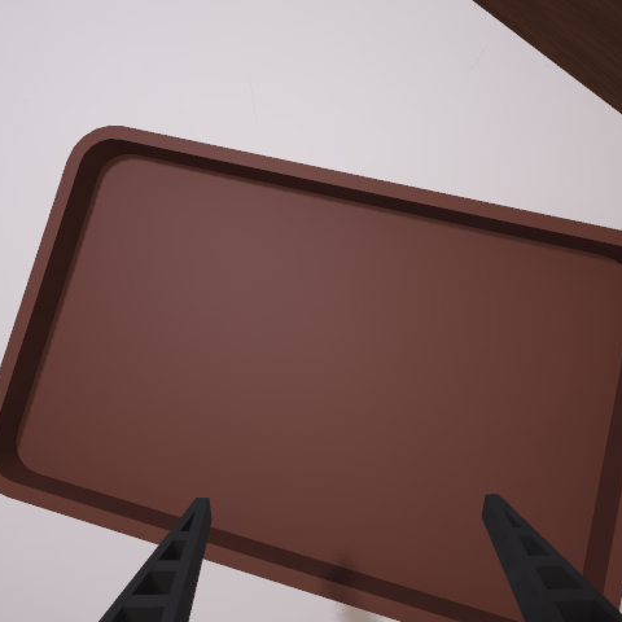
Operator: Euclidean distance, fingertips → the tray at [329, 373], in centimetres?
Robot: About 10.5 centimetres from the tray at [329, 373].
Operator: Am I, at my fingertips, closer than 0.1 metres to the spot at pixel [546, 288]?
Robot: no
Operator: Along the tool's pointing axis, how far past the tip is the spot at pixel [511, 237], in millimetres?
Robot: Approximately 129 millimetres.
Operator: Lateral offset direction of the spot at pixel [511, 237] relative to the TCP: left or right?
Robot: Looks like right.
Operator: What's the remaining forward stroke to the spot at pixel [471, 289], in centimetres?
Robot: 11.8 centimetres from the fingertips.
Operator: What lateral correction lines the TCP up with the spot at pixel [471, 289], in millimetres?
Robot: Maybe 72 millimetres right.
